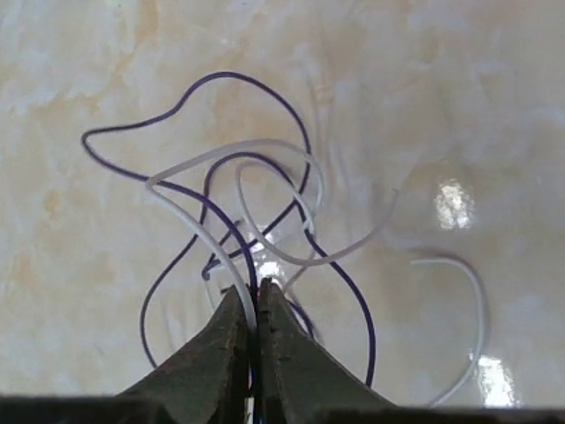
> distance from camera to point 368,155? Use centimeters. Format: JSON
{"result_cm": 20.3}
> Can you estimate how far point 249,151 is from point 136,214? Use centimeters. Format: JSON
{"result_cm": 7.1}
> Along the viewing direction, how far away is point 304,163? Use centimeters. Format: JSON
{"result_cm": 21.5}
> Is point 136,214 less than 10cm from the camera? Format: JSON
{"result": false}
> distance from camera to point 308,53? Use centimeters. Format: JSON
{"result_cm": 21.1}
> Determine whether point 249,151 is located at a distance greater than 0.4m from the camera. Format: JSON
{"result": false}
